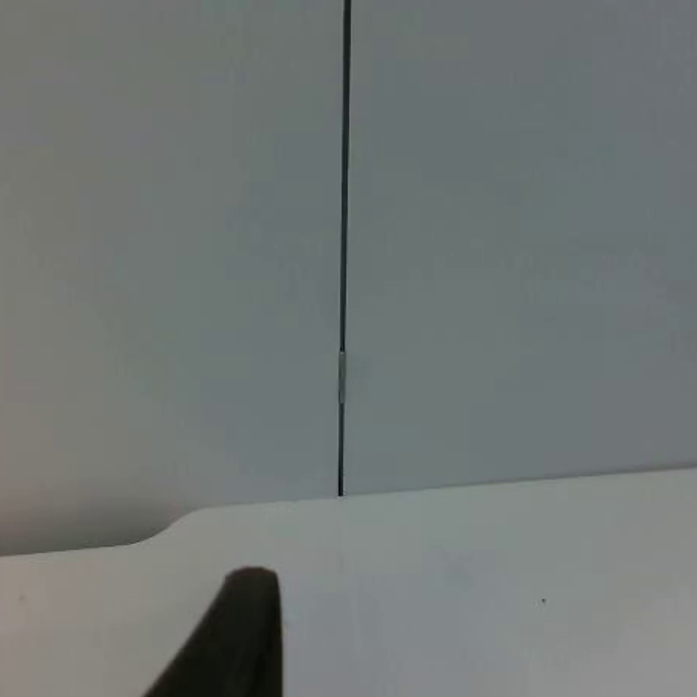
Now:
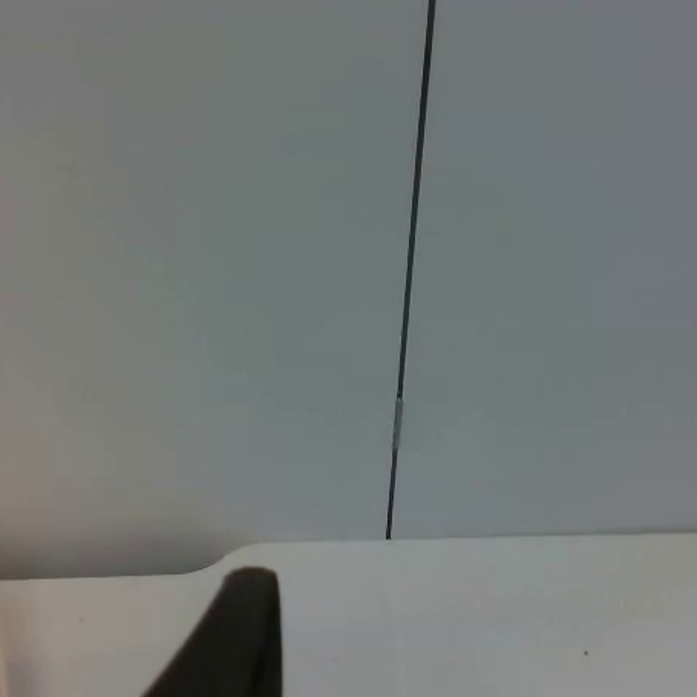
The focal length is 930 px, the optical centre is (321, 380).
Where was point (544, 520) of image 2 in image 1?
[498, 465]
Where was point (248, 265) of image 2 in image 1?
[172, 218]
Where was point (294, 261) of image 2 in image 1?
[221, 211]
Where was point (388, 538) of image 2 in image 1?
[340, 494]
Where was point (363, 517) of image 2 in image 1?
[313, 474]
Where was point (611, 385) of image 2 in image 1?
[560, 325]
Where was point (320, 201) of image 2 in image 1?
[244, 145]
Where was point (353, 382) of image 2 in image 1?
[293, 336]
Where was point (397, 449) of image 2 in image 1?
[344, 403]
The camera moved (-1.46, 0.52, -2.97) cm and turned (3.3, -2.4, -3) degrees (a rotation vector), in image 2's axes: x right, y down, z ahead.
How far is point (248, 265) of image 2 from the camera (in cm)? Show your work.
Match in image 1: (172, 218)
Lens distortion: small
With the camera's turn undone = (172, 218) rotated by (-3.3, 2.4, 3) degrees = (220, 267)
Shift in x = 220 − 248 = -28 px
Pixels from centre = 220 − 321 = -101 px
Depth = (focal length × move right − pixels from centre × move ahead) ÷ shift = (930 × (-1.46) − (-101) × (-2.97)) ÷ (-28) = (-1357.8 − 299.97) ÷ (-28) = -1657.77 ÷ (-28) = 59.2 cm
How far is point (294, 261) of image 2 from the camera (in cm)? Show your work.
Match in image 1: (221, 211)
Lens distortion: small
With the camera's turn undone = (221, 211) rotated by (-3.3, 2.4, 3) degrees = (268, 262)
Shift in x = 268 − 294 = -26 px
Pixels from centre = 268 − 321 = -53 px
Depth = (focal length × move right − pixels from centre × move ahead) ÷ shift = (930 × (-1.46) − (-53) × (-2.97)) ÷ (-26) = (-1357.8 − 157.41) ÷ (-26) = -1515.21 ÷ (-26) = 58.3 cm
